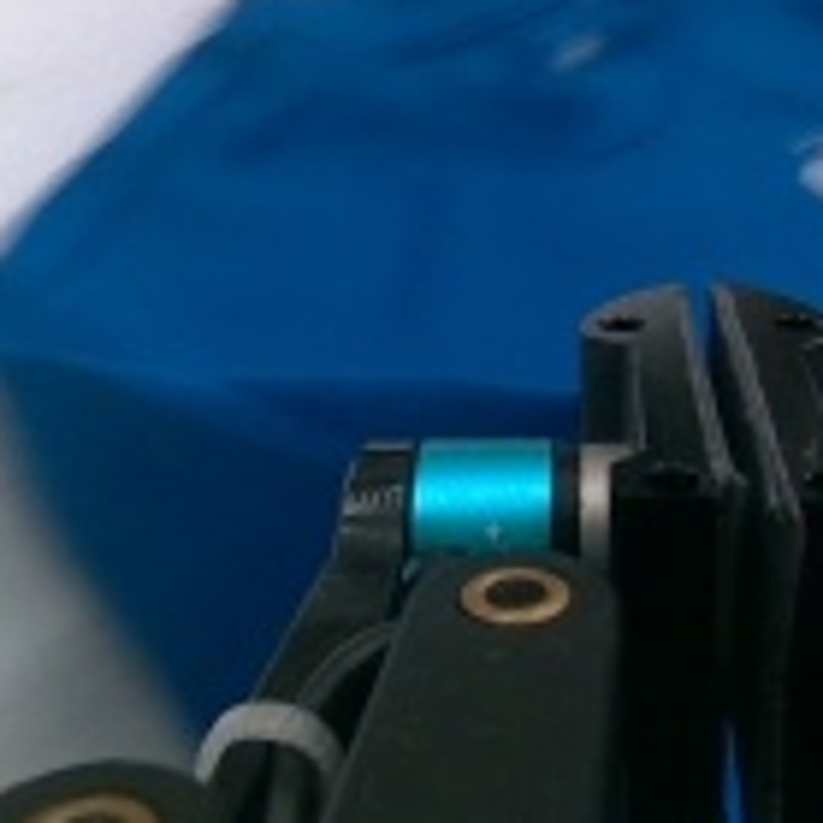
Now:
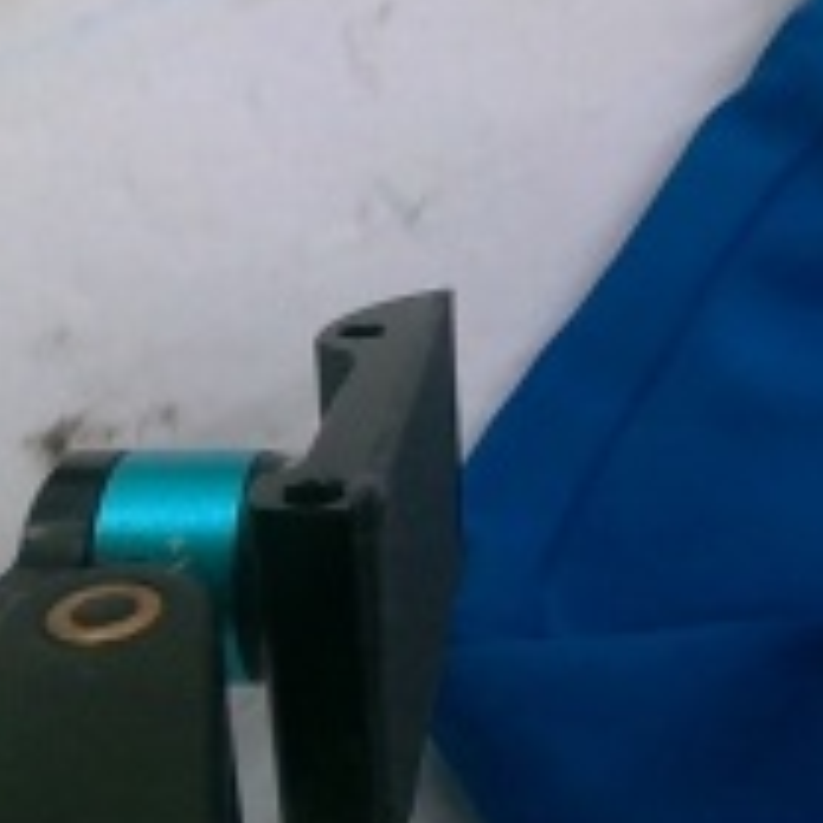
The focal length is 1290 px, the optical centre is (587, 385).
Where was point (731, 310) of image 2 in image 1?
[199, 153]
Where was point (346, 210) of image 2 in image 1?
out of view
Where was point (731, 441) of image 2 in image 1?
[198, 217]
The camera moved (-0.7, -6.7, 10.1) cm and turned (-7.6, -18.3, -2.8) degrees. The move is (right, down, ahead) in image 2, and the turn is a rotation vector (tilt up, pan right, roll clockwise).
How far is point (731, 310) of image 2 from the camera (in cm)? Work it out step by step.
Match in image 1: (199, 153)
Lens distortion: small
Without the rotation = (199, 153) rotated by (7.6, 18.3, 2.8) degrees = (633, -25)
Parallax in y = -25 − 310 = -335 px
Pixels from centre = -25 − 385 = -410 px
Depth = (focal length × move down − pixels from centre × move ahead) / parallax = (1290 × (-6.7) − (-410) × 10.1) / (-335) = (-8643 − (-4141)) / (-335) = -4502 / (-335) = 13.4 cm
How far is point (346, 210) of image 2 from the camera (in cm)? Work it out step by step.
Match in image 1: out of view, so can't triangulate
Depth ≈ 13.2 cm
